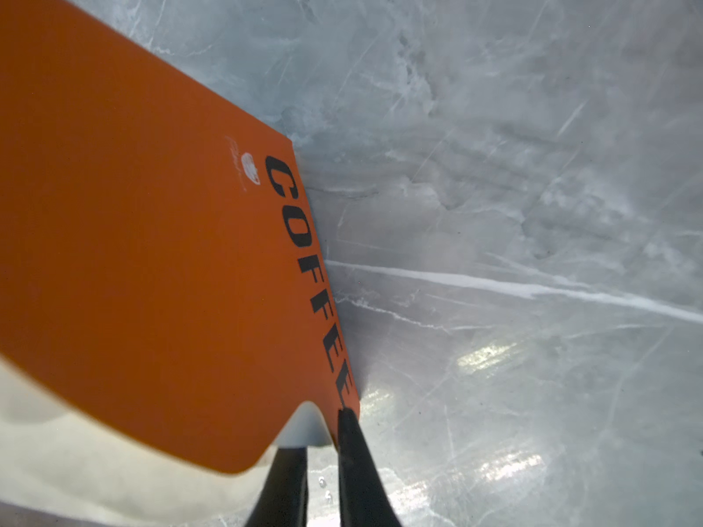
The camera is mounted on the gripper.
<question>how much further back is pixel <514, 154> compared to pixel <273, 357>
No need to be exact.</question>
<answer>approximately 5 cm</answer>
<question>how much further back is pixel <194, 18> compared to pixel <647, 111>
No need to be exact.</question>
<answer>approximately 3 cm</answer>
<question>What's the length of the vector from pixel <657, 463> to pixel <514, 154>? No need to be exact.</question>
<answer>approximately 13 cm</answer>
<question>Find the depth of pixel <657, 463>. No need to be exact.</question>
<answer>approximately 13 cm</answer>
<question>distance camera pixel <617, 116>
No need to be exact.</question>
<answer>approximately 12 cm</answer>
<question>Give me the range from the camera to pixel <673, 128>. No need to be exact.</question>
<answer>approximately 12 cm</answer>
